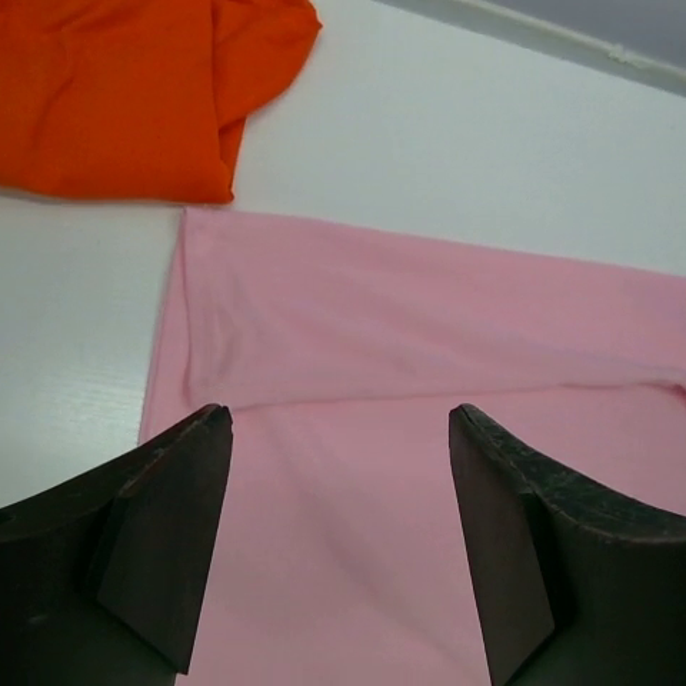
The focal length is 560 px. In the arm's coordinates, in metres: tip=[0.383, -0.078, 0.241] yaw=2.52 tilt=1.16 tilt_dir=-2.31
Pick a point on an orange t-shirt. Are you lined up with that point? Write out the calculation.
Orange t-shirt: at (67, 99)
Spot straight below the gripper: (268, 462)
Gap right in the picture ~ -0.136 m
Gap up in the picture ~ 0.220 m
Picture right, in the arm's axes = (cos(yaw), sin(yaw)) = (cos(2.52), sin(2.52)) = (-0.813, 0.582)
Picture up, in the arm's axes = (-sin(yaw), cos(yaw)) = (-0.582, -0.813)
Move = gap right * picture right + gap up * picture up = -0.136 * (-0.813, 0.582) + 0.220 * (-0.582, -0.813) = (-0.017, -0.258) m
New position = tip + move = (0.383, -0.078) + (-0.017, -0.258) = (0.366, -0.336) m
Length of the move = sqrt((-0.017)**2 + (-0.258)**2) = 0.259 m
Lined up (within 0.02 m)? 0.259 >= 0.02, so no
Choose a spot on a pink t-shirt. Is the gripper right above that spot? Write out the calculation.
Pink t-shirt: at (340, 339)
Spot straight below the gripper: (268, 462)
Gap right in the picture ~ 0.046 m
Gap up in the picture ~ 0.083 m
Picture right, in the arm's axes = (cos(yaw), sin(yaw)) = (cos(2.52), sin(2.52)) = (-0.813, 0.582)
Picture up, in the arm's axes = (-sin(yaw), cos(yaw)) = (-0.582, -0.813)
Move = gap right * picture right + gap up * picture up = 0.046 * (-0.813, 0.582) + 0.083 * (-0.582, -0.813) = (-0.086, -0.041) m
New position = tip + move = (0.383, -0.078) + (-0.086, -0.041) = (0.297, -0.119) m
Length of the move = sqrt((-0.086)**2 + (-0.041)**2) = 0.095 m
Lined up (within 0.02 m)? 0.095 >= 0.02, so no
